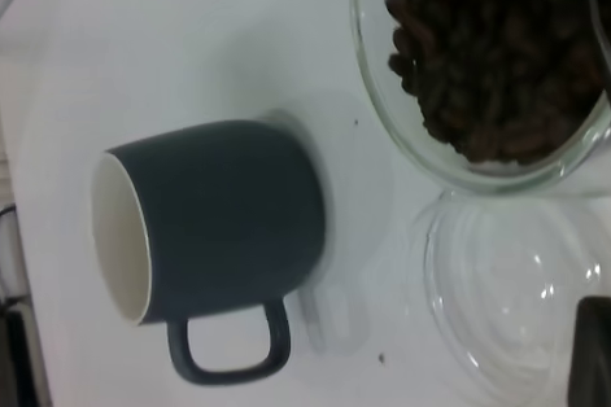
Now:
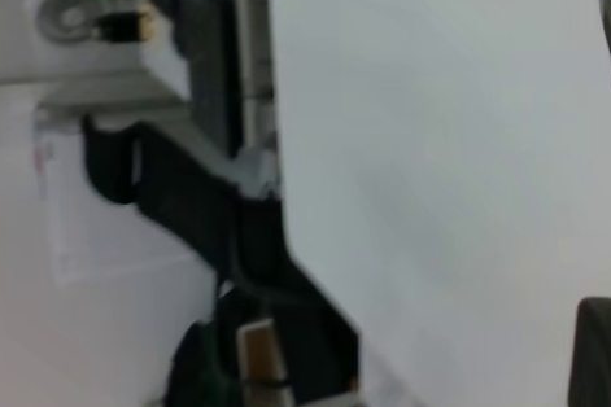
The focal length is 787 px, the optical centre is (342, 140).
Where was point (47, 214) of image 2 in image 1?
out of view
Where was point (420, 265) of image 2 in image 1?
out of view
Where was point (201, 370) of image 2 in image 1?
out of view
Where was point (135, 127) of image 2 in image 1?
out of view
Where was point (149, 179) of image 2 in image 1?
out of view
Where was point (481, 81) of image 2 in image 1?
[170, 372]
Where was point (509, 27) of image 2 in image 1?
hidden
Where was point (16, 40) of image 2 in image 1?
out of view
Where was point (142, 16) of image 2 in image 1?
out of view
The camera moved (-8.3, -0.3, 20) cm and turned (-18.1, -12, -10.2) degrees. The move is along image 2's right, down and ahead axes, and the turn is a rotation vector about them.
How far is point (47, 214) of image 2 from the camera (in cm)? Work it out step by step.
Same point in image 1: out of view, so can't triangulate
Depth ~ 278.6 cm
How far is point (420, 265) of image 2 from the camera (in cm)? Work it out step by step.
Same point in image 1: out of view, so can't triangulate
Depth ~ 51.2 cm
